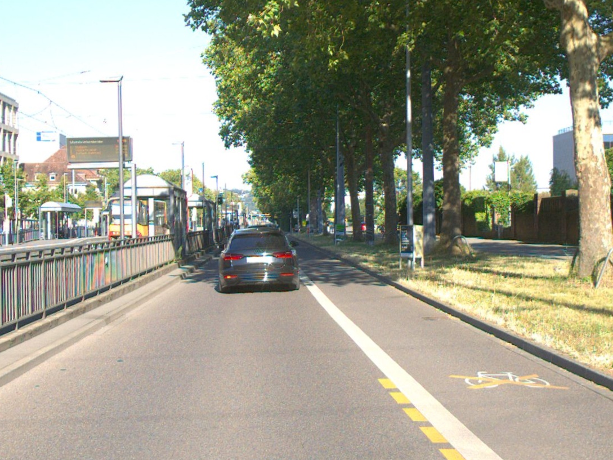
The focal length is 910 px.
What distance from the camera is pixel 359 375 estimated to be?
9281mm

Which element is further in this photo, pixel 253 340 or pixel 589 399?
pixel 253 340

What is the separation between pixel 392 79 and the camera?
39.8m

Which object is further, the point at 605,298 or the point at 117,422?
the point at 605,298

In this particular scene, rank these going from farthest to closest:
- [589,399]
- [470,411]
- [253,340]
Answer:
[253,340] → [589,399] → [470,411]

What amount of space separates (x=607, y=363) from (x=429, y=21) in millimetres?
19164

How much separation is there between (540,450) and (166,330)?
26.4 feet

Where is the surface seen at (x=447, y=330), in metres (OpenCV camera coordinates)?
(2.02, 1.37, 13.17)

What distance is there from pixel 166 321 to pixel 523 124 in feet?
126

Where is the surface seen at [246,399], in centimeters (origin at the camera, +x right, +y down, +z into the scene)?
(-54, 145, 819)

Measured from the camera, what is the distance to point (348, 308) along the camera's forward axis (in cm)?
1676

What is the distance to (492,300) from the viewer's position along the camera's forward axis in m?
16.2

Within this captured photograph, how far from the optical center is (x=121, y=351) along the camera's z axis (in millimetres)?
11128

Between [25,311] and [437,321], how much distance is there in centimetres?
625

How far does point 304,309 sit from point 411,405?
8744 mm

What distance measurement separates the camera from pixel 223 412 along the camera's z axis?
7.58m

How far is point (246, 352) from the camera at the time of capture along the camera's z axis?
11.0 meters

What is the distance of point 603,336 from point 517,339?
3.48 ft

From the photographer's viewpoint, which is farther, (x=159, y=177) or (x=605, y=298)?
(x=159, y=177)

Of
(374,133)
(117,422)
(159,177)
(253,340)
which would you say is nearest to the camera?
(117,422)

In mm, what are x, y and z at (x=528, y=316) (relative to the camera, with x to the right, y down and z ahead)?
(3270, 1220, 13565)

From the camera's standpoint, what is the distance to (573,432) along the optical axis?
6.98 meters

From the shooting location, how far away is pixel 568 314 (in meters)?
13.5
